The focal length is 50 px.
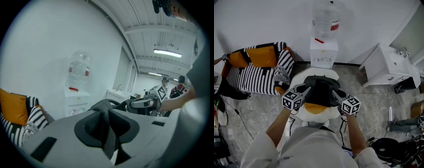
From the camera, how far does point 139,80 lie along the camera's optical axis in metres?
4.722

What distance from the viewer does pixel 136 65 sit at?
351.9 centimetres

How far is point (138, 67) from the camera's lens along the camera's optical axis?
364.0 centimetres

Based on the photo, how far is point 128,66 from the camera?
2762 mm

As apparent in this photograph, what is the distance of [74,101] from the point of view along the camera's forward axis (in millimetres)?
455

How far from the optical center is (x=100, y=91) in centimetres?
115.8

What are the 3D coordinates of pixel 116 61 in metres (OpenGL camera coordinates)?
(0.373, 0.629, -1.410)

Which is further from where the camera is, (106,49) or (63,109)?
(106,49)

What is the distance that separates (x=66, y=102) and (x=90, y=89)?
570 millimetres

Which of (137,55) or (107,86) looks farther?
(137,55)

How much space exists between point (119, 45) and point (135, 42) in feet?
3.397

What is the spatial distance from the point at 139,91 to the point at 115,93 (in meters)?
4.935

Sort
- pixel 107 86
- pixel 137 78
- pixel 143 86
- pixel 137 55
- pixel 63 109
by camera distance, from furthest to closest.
pixel 137 78 → pixel 143 86 → pixel 137 55 → pixel 107 86 → pixel 63 109

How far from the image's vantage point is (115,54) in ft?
4.237

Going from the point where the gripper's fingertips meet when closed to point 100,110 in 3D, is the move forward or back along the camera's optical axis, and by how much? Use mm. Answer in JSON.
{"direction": "back", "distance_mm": 19}

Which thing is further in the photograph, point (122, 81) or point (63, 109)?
point (122, 81)

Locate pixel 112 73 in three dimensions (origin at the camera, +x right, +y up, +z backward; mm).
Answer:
(226, 241, -1365)

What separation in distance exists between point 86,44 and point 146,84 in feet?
19.505

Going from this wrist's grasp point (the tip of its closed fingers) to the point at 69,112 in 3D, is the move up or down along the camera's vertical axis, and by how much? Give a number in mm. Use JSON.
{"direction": "down", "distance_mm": 282}

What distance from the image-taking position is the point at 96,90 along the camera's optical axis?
1.064 m

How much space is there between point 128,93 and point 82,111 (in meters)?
1.775

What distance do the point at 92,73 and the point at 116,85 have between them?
4.445 ft

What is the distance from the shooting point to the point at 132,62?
8.888ft

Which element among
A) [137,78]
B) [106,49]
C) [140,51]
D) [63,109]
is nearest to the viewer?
[63,109]

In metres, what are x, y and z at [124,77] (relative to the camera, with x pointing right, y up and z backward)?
(1.054, 0.264, -2.509)

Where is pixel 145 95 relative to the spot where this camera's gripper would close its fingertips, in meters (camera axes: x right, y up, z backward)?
(0.206, -0.015, -0.099)

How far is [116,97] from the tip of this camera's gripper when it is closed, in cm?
113.4
